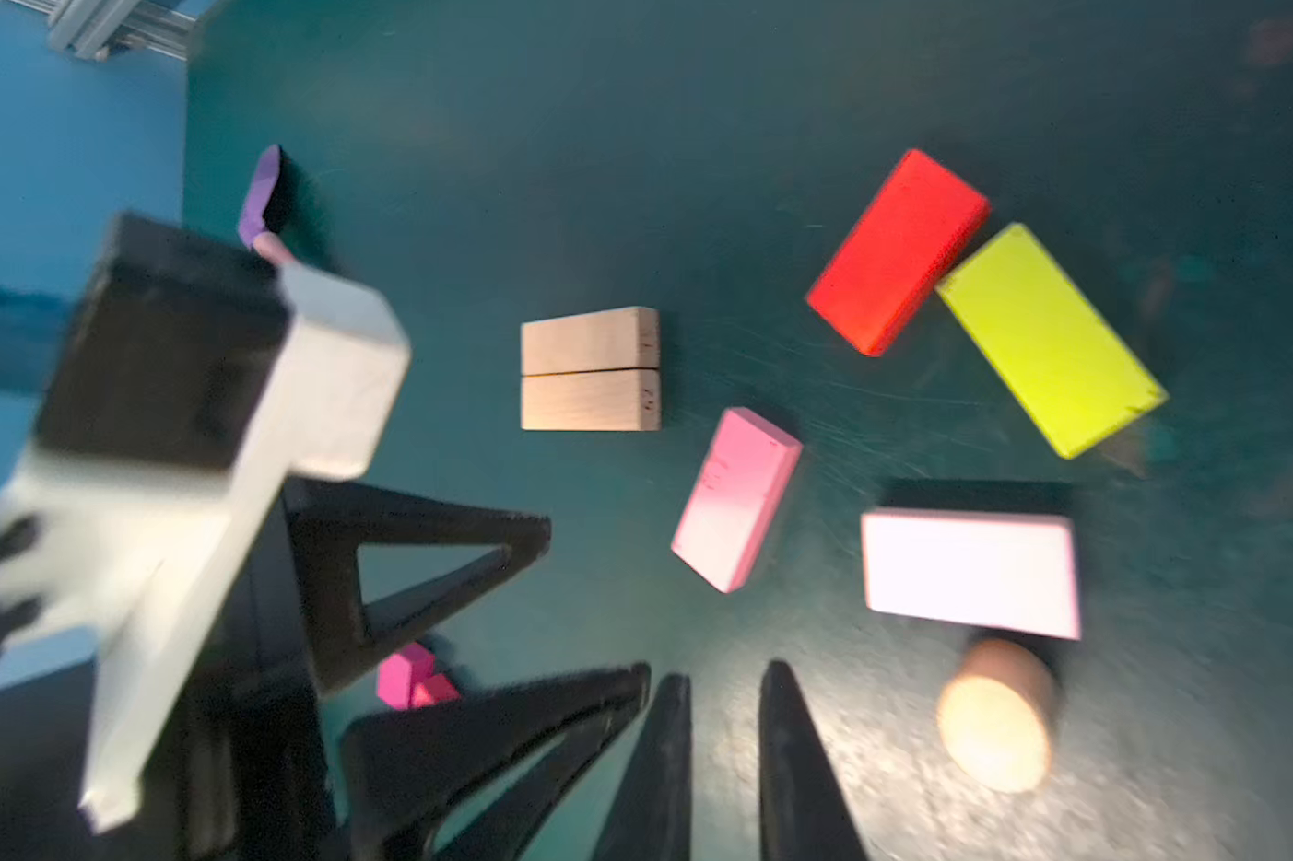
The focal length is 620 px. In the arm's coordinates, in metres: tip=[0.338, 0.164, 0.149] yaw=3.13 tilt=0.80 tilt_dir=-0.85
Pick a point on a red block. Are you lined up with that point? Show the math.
Red block: at (922, 219)
Going straight down, the gripper lands at: (921, 554)
Gap right in the picture ≈ 0.004 m
Gap up in the picture ≈ 0.099 m
Picture right, in the arm's axes = (cos(yaw), sin(yaw)) = (cos(3.13), sin(3.13)) = (-1.000, 0.012)
Picture up, in the arm's axes = (-sin(yaw), cos(yaw)) = (-0.012, -1.000)
Move = gap right * picture right + gap up * picture up = 0.004 * (-1.000, 0.012) + 0.099 * (-0.012, -1.000) = (-0.005, -0.099) m
Goal = tip + move = (0.338, 0.164) + (-0.005, -0.099) = (0.333, 0.065) m
Length of the move = sqrt((-0.005)^2 + (-0.099)^2) = 0.099 m
Lined up (within 0.02 m)? 0.099 >= 0.02, so no
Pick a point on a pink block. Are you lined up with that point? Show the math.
Pink block: at (749, 460)
Going straight down, the gripper lands at: (921, 554)
Gap right in the picture ≈ -0.062 m
Gap up in the picture ≈ 0.025 m
Picture right, in the arm's axes = (cos(yaw), sin(yaw)) = (cos(3.13), sin(3.13)) = (-1.000, 0.012)
Picture up, in the arm's axes = (-sin(yaw), cos(yaw)) = (-0.012, -1.000)
Move = gap right * picture right + gap up * picture up = -0.062 * (-1.000, 0.012) + 0.025 * (-0.012, -1.000) = (0.062, -0.026) m
Goal = tip + move = (0.338, 0.164) + (0.062, -0.026) = (0.400, 0.138) m
Length of the move = sqrt(0.062^2 + (-0.026)^2) = 0.067 m
Lined up (within 0.02 m)? 0.067 >= 0.02, so no
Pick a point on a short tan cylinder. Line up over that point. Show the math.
Short tan cylinder: at (995, 706)
Going straight down, the gripper lands at: (921, 554)
Gap right in the picture ≈ 0.022 m
Gap up in the picture ≈ -0.034 m
Picture right, in the arm's axes = (cos(yaw), sin(yaw)) = (cos(3.13), sin(3.13)) = (-1.000, 0.012)
Picture up, in the arm's axes = (-sin(yaw), cos(yaw)) = (-0.012, -1.000)
Move = gap right * picture right + gap up * picture up = 0.022 * (-1.000, 0.012) + (-0.034) * (-0.012, -1.000) = (-0.022, 0.034) m
Goal = tip + move = (0.338, 0.164) + (-0.022, 0.034) = (0.316, 0.198) m
Length of the move = sqrt((-0.022)^2 + 0.034^2) = 0.040 m
Lined up before the move (within 0.02 m)? 0.040 >= 0.02, so no
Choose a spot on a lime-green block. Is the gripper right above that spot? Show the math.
Lime-green block: at (1063, 361)
Going straight down, the gripper lands at: (921, 554)
Gap right in the picture ≈ 0.042 m
Gap up in the picture ≈ 0.054 m
Picture right, in the arm's axes = (cos(yaw), sin(yaw)) = (cos(3.13), sin(3.13)) = (-1.000, 0.012)
Picture up, in the arm's axes = (-sin(yaw), cos(yaw)) = (-0.012, -1.000)
Move = gap right * picture right + gap up * picture up = 0.042 * (-1.000, 0.012) + 0.054 * (-0.012, -1.000) = (-0.043, -0.053) m
Goal = tip + move = (0.338, 0.164) + (-0.043, -0.053) = (0.295, 0.111) m
Length of the move = sqrt((-0.043)^2 + (-0.053)^2) = 0.068 m
Lined up (within 0.02 m)? 0.068 >= 0.02, so no
